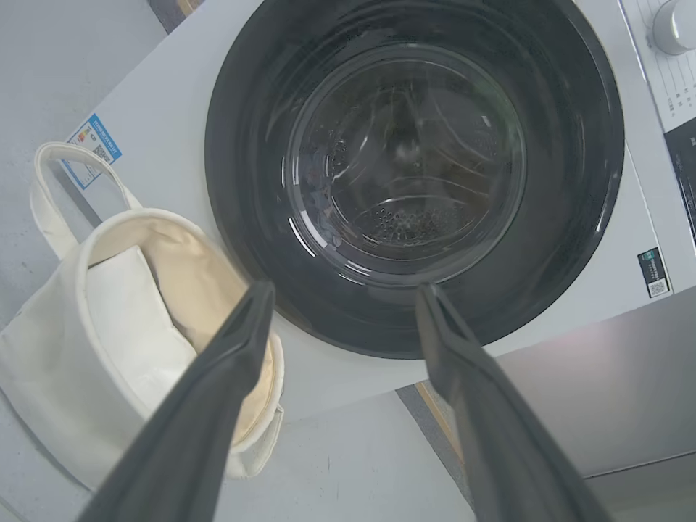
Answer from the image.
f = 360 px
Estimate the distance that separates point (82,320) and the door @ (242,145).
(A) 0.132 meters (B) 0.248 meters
B
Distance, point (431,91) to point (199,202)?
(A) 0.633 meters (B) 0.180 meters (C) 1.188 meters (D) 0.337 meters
D
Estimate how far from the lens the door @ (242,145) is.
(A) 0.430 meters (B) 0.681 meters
A
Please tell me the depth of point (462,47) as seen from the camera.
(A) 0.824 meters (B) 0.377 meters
B
